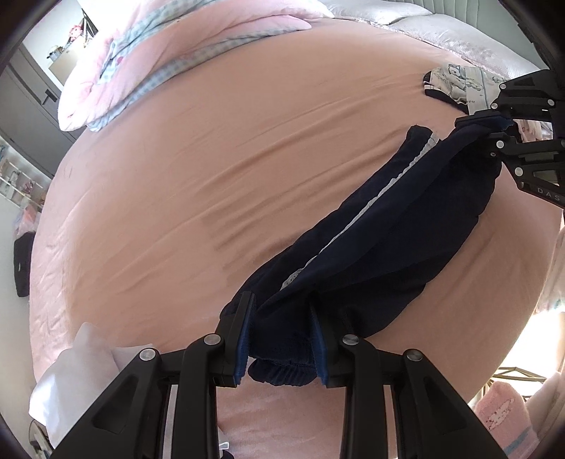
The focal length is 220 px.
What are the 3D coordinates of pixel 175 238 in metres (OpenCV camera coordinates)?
(-0.114, -0.003, 0.223)

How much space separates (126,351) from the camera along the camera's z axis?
0.608 ft

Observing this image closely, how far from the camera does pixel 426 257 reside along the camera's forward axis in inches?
5.53

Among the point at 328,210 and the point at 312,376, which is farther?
the point at 328,210

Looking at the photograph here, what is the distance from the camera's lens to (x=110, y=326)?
20.3 centimetres

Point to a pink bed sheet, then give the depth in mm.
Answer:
(212, 177), 243 mm

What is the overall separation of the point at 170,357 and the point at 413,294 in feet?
0.52

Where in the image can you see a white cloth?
(78, 364)

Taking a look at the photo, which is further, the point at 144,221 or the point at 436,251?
the point at 144,221

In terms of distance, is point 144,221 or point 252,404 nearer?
point 252,404

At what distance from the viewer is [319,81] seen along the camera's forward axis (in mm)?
277

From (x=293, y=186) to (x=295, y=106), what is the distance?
144 mm

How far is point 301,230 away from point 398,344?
0.410 feet

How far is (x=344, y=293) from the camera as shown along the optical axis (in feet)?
0.45

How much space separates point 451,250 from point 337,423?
0.544 feet

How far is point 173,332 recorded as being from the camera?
18.3 centimetres

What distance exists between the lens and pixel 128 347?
186 mm

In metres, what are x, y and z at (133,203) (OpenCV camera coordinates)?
(-0.217, -0.057, 0.272)

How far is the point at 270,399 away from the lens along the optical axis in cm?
14.2
